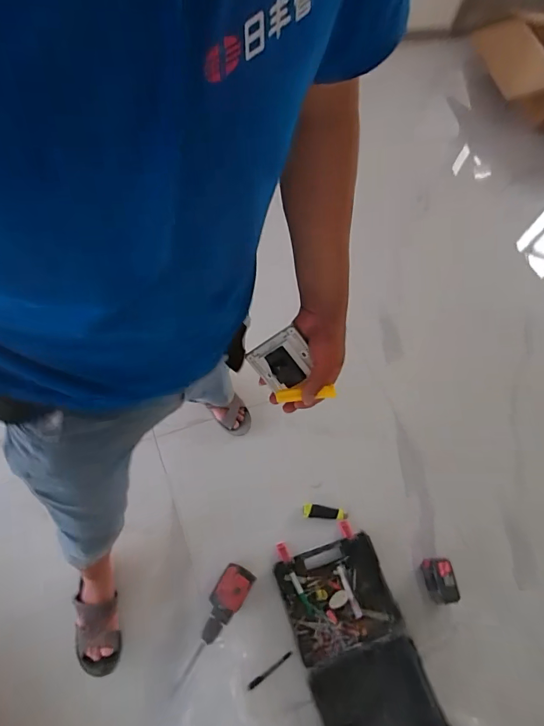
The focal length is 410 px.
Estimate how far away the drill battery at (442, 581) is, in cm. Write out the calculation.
Edges: (432, 557), (446, 604)
Real size parallel to the image plane ≈ 13.7 cm
Apparent size = √((446 - 432)² + (604 - 557)²) = 49 px
Depth = focal length · real size / apparent size = 410 · 13.7 / 49 = 114.6 cm
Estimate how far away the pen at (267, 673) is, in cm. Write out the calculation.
Edges: (247, 689), (292, 653)
Real size parallel to the image plane ≈ 14.9 cm
Apparent size = √((292 - 247)² + (689 - 653)²) = 58 px
Depth = focal length · real size / apparent size = 410 · 14.9 / 58 = 105.3 cm
